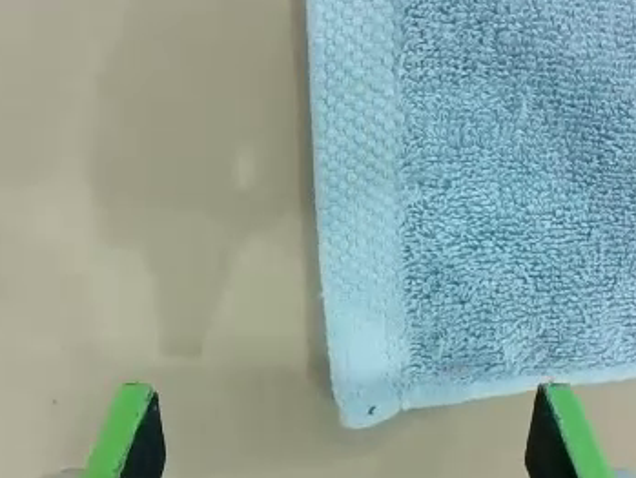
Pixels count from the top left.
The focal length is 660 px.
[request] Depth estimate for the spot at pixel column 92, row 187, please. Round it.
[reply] Approximately 14 centimetres.
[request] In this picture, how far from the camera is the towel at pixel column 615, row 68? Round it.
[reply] Approximately 13 centimetres.
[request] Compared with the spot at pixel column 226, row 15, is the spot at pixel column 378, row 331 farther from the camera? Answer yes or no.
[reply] Yes.
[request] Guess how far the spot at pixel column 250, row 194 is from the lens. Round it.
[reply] Approximately 14 centimetres.
